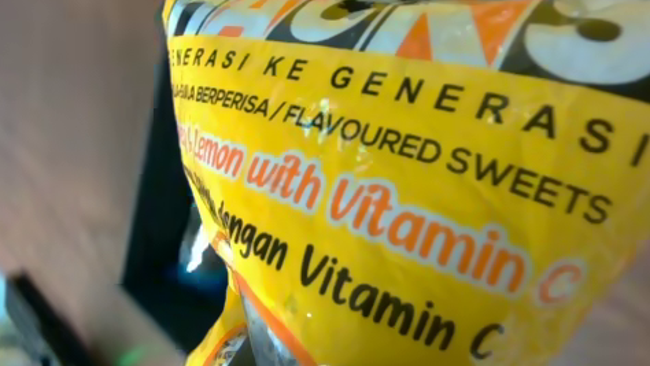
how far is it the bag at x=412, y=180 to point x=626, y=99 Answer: 3.1 centimetres
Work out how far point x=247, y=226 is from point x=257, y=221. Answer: 0.2 centimetres
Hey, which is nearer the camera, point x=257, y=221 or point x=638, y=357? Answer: point x=257, y=221
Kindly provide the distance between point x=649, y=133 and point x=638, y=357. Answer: 19.2 centimetres
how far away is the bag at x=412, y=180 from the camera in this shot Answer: 6.6 centimetres
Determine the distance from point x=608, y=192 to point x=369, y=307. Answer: 3.7 centimetres
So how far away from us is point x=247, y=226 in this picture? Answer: 7.5 centimetres
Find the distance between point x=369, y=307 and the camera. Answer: 6.4 centimetres
